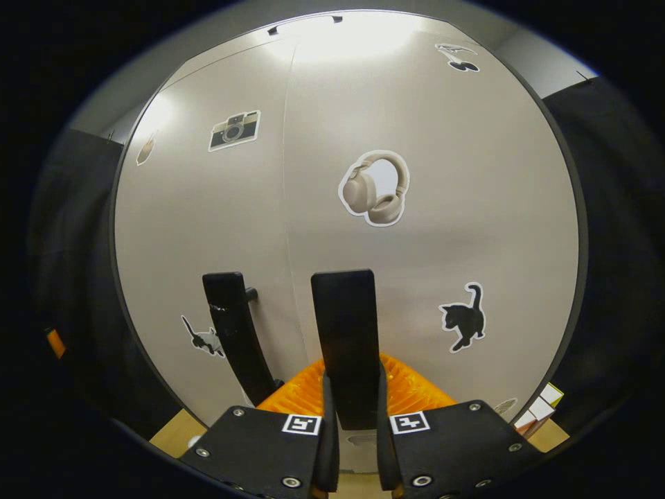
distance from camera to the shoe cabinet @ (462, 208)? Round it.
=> It's roughly 5 inches from the lens.
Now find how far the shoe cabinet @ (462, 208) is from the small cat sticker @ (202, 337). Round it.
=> The distance is about 10 inches.
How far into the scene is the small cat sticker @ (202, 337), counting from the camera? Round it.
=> That's 7 inches.
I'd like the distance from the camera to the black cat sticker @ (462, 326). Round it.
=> Looks like 6 inches.
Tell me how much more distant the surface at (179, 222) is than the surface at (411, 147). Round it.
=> The surface at (179, 222) sits 1 inch further back.
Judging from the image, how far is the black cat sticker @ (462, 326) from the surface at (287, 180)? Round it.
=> 7 inches or so.
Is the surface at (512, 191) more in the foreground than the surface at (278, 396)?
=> no
